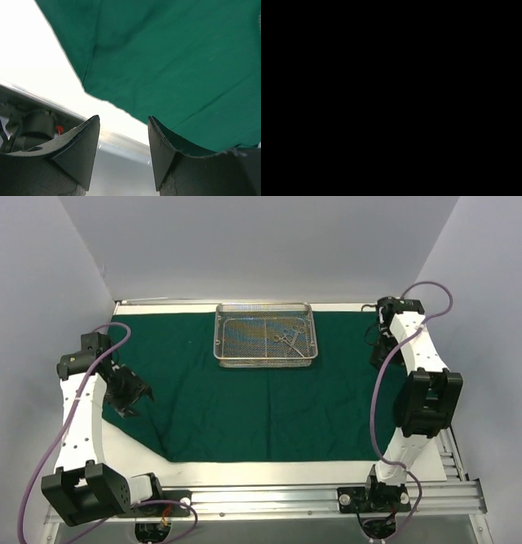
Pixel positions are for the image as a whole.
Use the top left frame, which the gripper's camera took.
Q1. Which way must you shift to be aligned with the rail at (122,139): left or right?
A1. left

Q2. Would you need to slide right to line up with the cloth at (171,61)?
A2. yes

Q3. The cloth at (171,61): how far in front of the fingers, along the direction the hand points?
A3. 187 millimeters

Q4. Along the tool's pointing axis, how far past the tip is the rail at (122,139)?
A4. 126 millimeters

